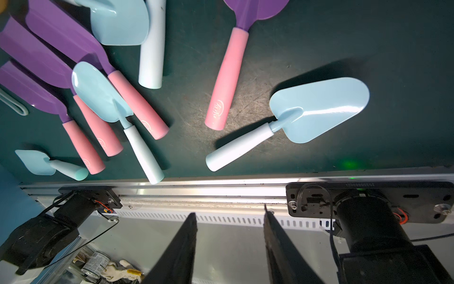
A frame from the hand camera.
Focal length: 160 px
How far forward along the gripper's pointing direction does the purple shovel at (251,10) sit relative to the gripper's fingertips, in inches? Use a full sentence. To be level with the purple shovel at (251,10), the gripper must still advance 4.8 in.
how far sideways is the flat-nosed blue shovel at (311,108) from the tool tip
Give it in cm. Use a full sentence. The TCP must translate sideways to align with the flat-nosed blue shovel at (311,108), by 9.1 cm right.
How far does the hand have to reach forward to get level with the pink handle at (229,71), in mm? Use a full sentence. The axial distance from the jaws to the pink handle at (229,71) is 116 mm.
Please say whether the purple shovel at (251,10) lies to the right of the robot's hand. Yep.
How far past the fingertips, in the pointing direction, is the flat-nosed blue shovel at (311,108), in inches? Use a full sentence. Measured along the approach axis, the fingertips are short of the flat-nosed blue shovel at (311,108) by 4.2 in.
